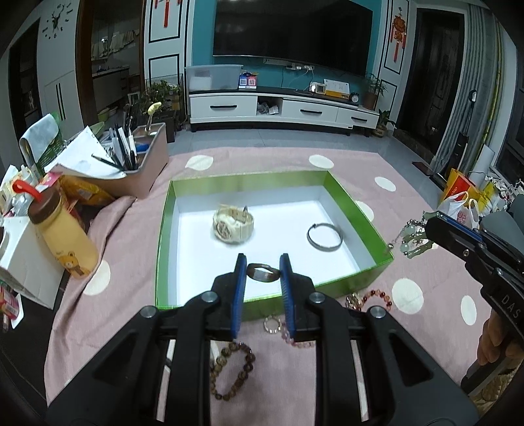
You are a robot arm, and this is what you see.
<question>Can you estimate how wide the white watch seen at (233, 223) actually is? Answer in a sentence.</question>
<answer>The physical width of the white watch seen at (233, 223) comes out to 5.9 centimeters.</answer>
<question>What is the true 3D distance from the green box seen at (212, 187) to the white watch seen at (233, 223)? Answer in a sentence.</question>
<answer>The direct distance between the green box seen at (212, 187) and the white watch seen at (233, 223) works out to 7.8 centimeters.</answer>
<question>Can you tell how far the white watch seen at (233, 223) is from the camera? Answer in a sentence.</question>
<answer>The distance between the lens and the white watch seen at (233, 223) is 28.1 centimeters.</answer>
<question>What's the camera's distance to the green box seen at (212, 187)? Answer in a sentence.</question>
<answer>The green box seen at (212, 187) lies at roughly 31.7 centimeters from the camera.</answer>
